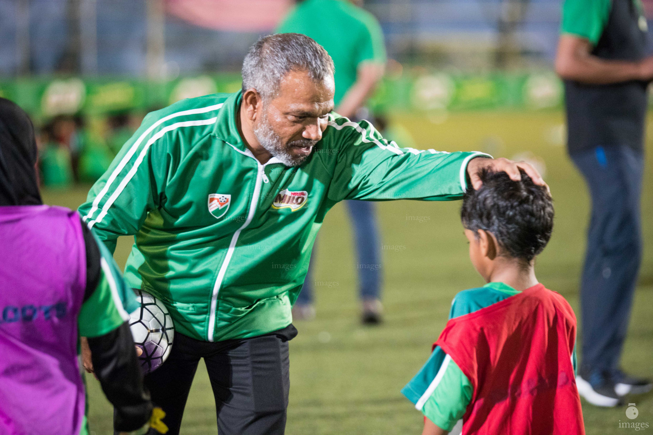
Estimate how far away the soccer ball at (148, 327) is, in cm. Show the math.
Opposite edges: (134, 288), (155, 369)
Physical size ≈ 26.4 cm
Apparent size = √((155 - 134)² + (369 - 288)²) = 84 px
Focal length ≈ 1390 px
Distance from the camera = focal length × physical size / apparent size = 1390 × 26.4 / 84 = 436.9 cm
